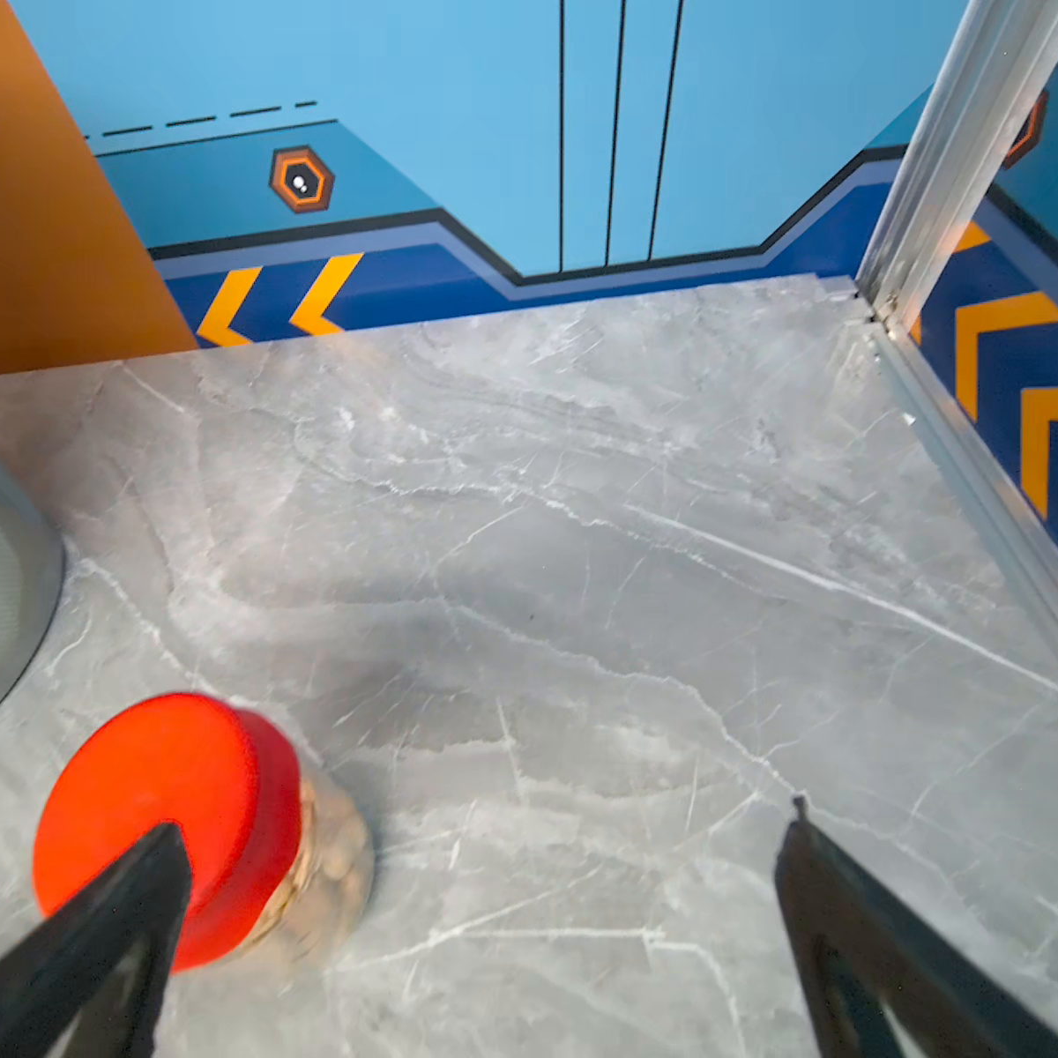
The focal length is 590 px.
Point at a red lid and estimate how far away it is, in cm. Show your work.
Position in the image: (191, 762)
Edge pixels: (61, 774), (287, 872)
Apparent span = √((287 - 61)² + (872 - 774)²) = 246 px
Real span ≈ 7.3 cm
Depth = focal length · real span / apparent span = 590 · 7.3 / 246 = 17.5 cm
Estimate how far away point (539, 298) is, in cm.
51.1
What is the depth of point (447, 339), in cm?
48.4
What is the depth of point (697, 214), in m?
0.470
